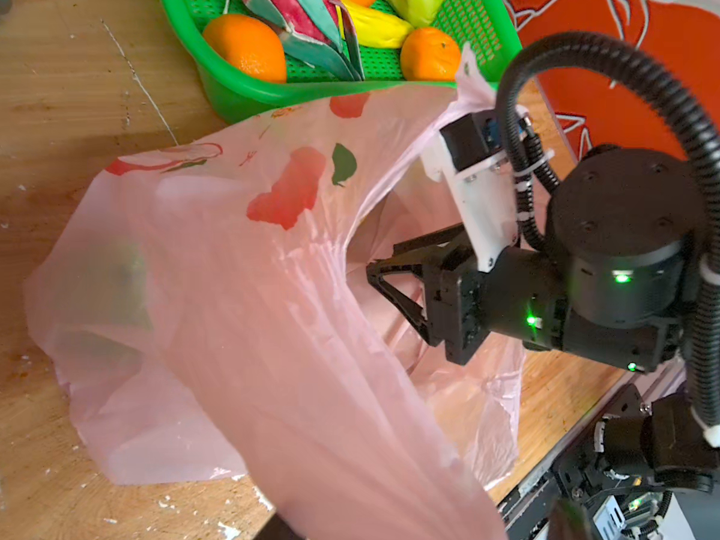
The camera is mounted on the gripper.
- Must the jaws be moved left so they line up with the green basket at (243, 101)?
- yes
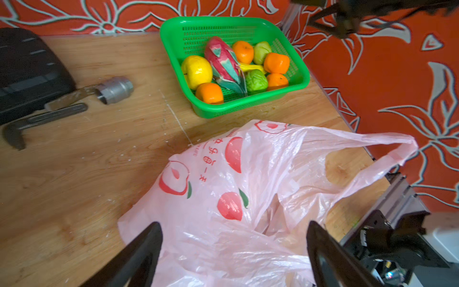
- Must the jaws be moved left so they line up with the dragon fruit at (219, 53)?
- yes
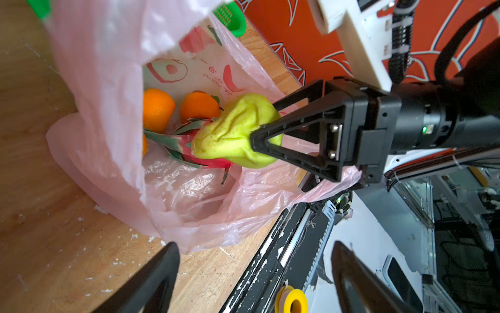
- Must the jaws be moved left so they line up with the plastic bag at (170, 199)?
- yes
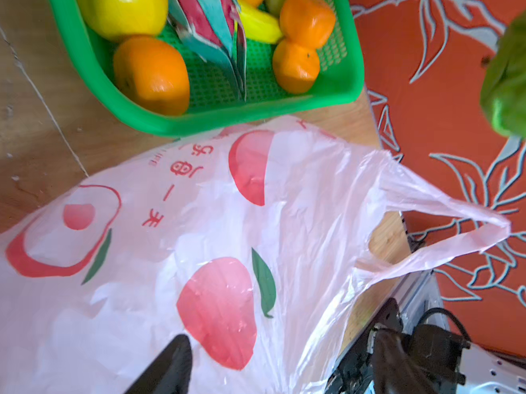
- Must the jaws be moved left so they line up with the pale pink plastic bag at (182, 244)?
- yes
